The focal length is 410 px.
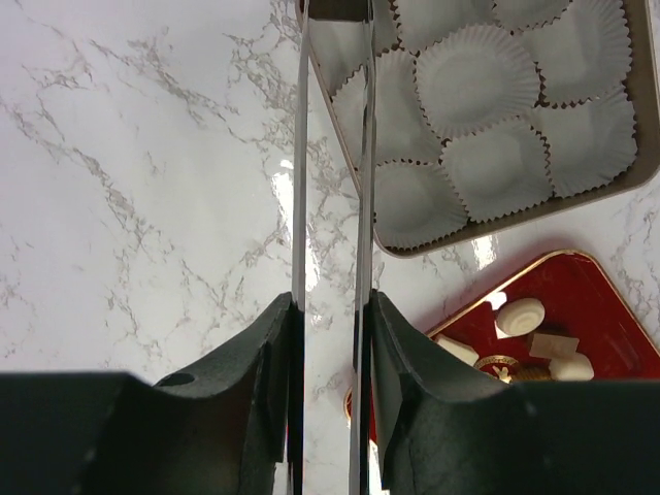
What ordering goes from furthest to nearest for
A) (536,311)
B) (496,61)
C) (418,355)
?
(536,311) > (496,61) > (418,355)

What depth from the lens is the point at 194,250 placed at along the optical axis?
1.112 feet

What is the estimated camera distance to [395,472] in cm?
8.4

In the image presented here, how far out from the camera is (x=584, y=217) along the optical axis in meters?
0.311

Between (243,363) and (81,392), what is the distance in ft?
0.166

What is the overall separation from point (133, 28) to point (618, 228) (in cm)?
39.5

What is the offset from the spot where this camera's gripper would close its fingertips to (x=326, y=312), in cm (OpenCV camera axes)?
(-0.7, 3.6, 19.9)

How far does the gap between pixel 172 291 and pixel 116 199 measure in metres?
0.089

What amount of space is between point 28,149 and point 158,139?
0.110 meters

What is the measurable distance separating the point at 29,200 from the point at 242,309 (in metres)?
0.200

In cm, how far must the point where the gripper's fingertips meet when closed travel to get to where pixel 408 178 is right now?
16.7

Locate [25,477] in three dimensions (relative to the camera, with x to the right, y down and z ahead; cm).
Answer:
(-2.2, 1.7, 2.9)

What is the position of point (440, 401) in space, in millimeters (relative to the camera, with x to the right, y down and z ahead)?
(12, 18, 48)

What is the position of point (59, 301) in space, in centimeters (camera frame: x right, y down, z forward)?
(-25.0, 4.8, 36.2)

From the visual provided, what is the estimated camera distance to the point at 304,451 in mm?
395

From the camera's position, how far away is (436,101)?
27.0 centimetres

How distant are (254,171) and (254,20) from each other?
0.107m

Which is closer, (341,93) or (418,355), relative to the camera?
(418,355)

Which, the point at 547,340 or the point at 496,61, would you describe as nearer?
the point at 496,61

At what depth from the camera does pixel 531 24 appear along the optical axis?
0.249 metres

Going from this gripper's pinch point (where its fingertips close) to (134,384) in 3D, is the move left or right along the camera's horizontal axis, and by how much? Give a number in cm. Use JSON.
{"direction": "left", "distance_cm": 1.7}

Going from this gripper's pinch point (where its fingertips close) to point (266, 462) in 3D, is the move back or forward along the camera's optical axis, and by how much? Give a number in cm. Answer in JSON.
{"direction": "back", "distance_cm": 6.7}

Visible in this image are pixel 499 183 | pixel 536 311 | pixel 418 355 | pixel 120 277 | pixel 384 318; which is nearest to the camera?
pixel 418 355

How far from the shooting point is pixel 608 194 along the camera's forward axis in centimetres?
25.7

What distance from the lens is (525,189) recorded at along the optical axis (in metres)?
0.293

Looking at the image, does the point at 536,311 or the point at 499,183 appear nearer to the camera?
the point at 499,183

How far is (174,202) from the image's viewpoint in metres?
0.328
